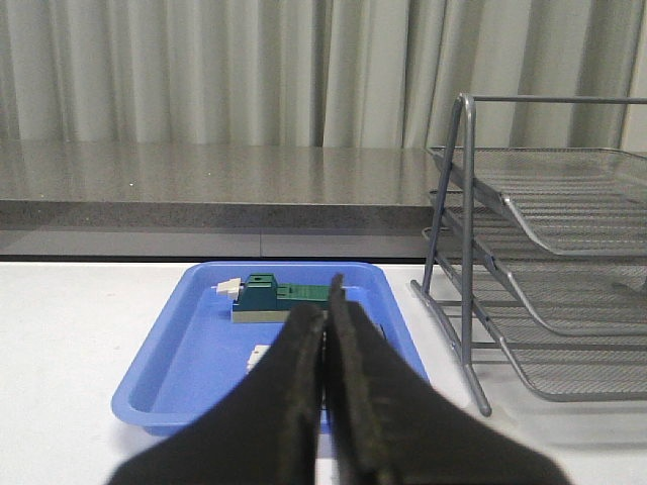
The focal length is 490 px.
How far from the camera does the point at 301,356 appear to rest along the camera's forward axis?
0.090m

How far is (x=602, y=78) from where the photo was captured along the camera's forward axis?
4.138 ft

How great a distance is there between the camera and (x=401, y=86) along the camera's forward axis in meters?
1.242

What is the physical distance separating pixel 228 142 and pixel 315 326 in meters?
1.255

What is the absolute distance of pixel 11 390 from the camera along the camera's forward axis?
0.457 metres

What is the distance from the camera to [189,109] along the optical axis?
1.250 meters

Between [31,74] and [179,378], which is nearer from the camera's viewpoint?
[179,378]

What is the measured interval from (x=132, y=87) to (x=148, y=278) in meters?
0.693

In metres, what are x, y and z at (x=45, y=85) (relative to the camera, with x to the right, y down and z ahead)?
(-0.680, -0.329, 1.222)

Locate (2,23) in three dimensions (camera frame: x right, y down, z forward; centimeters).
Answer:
(-74.6, -45.5, 115.5)

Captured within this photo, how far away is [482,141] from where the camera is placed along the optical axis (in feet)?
4.306

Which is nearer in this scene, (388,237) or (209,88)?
(388,237)

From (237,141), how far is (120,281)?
68.2 cm

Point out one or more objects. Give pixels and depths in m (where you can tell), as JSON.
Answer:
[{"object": "rack", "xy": [546, 264]}, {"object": "blue tray", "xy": [182, 354], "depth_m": 0.512}]

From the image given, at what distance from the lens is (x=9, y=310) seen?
0.603m

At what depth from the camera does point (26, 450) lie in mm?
387

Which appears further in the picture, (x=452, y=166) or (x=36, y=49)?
(x=36, y=49)

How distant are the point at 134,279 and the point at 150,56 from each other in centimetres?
71.5
